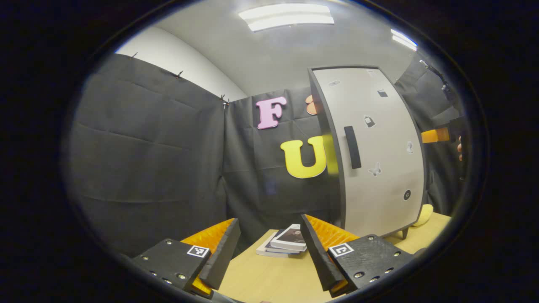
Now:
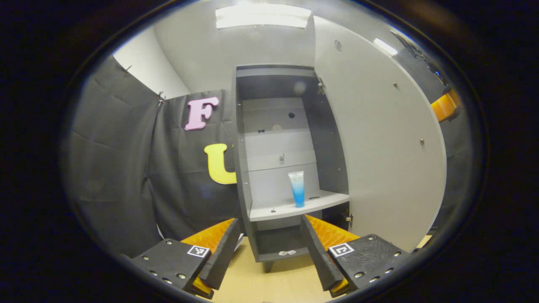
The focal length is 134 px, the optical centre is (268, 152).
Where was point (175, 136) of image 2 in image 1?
[249, 136]
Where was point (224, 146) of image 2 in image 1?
[299, 142]
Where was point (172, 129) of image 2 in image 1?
[244, 129]
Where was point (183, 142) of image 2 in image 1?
[258, 140]
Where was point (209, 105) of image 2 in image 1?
[277, 104]
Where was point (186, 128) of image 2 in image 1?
[259, 127]
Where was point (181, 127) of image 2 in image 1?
[253, 127]
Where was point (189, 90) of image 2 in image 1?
[244, 92]
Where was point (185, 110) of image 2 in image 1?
[255, 110]
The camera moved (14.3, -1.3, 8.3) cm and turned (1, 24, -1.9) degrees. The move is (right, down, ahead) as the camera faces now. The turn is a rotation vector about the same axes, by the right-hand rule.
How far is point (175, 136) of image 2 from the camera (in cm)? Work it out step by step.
In image 1: (249, 136)
Lens distortion: too large to triangulate
Estimated depth ≈ 92.2 cm
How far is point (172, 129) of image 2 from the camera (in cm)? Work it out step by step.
In image 1: (244, 129)
Lens distortion: too large to triangulate
Estimated depth ≈ 93.7 cm
